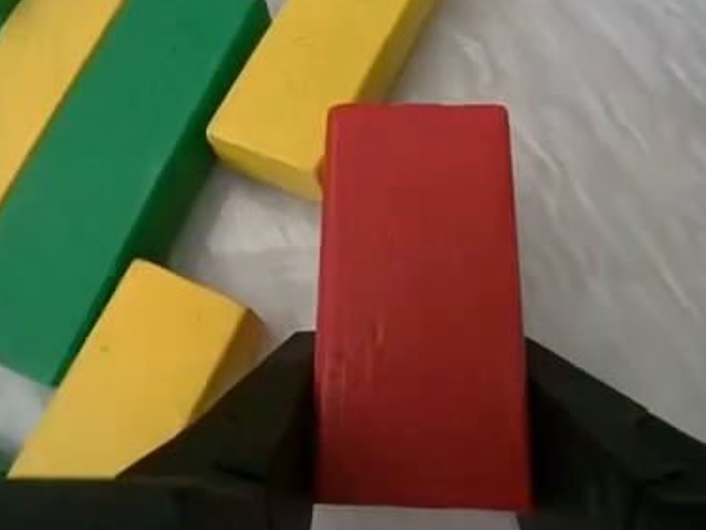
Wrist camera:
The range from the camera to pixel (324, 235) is 9.0 cm.
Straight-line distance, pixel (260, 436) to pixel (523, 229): 7.3 cm.
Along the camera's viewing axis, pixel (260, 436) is 6.9 cm out.
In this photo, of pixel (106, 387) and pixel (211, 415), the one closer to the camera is pixel (211, 415).
